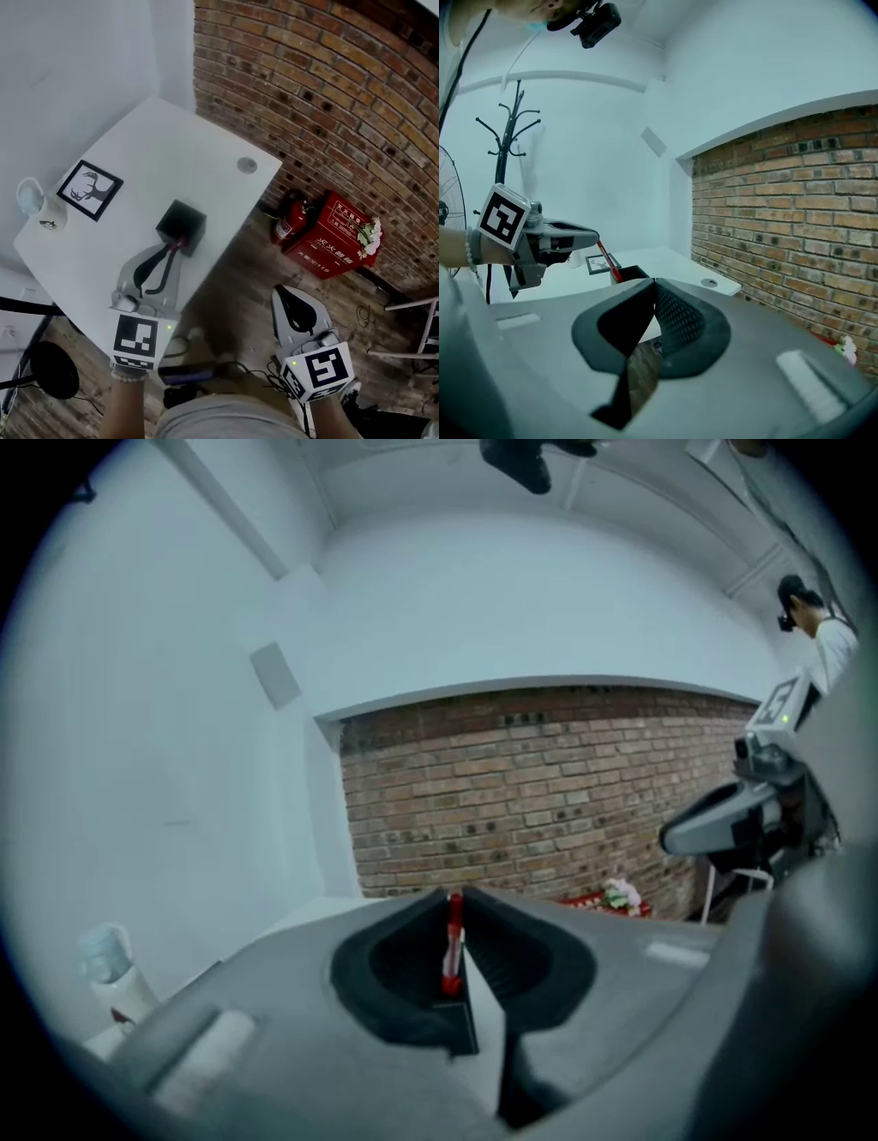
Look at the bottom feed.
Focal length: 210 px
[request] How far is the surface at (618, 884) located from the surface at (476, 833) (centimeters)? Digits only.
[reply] 55.9
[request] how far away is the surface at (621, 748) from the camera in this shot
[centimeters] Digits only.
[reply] 69.5
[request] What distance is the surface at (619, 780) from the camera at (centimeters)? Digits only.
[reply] 69.4
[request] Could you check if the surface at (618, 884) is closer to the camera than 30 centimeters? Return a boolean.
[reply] false
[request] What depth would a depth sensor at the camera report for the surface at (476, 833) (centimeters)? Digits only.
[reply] 73.1
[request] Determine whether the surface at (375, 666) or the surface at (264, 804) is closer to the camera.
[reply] surface at (264, 804)
